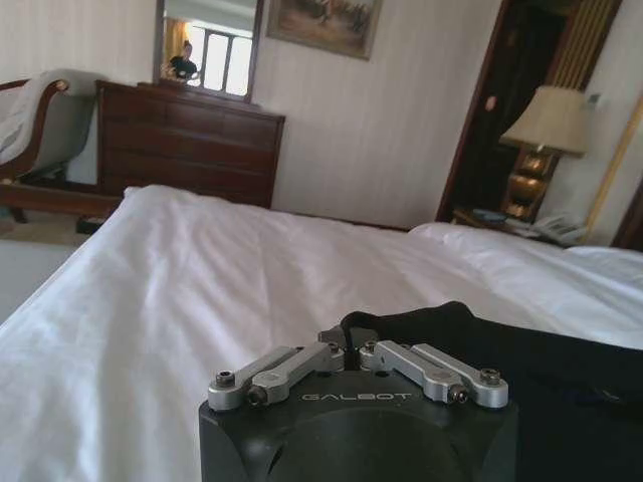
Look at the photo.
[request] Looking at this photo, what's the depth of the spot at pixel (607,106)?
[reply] 6.9 ft
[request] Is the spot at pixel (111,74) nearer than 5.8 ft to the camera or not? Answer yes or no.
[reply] No
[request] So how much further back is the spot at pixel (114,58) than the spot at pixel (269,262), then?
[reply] 6.1 ft
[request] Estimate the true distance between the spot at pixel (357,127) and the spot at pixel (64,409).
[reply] 10.3 ft
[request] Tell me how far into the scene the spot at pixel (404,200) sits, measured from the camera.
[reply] 11.8 ft
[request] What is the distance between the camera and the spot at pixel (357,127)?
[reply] 10.7 ft
